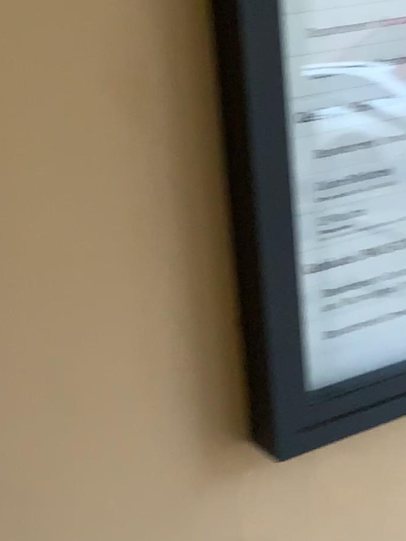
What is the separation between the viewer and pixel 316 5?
977 millimetres

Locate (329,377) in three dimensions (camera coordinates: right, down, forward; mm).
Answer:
(146, 123, 1102)

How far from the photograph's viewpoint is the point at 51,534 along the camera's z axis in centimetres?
100

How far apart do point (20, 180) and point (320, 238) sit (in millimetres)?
341

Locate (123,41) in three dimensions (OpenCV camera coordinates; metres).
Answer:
(-0.08, -0.22, 0.91)

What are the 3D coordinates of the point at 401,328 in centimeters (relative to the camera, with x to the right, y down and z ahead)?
(24, 7, 114)

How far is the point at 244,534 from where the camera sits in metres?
1.13

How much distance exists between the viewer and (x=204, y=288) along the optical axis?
102 centimetres

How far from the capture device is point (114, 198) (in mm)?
947

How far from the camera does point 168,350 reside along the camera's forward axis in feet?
3.34

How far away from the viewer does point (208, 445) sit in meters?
1.07

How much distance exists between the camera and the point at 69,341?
3.14 feet

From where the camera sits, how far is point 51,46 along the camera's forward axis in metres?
0.88
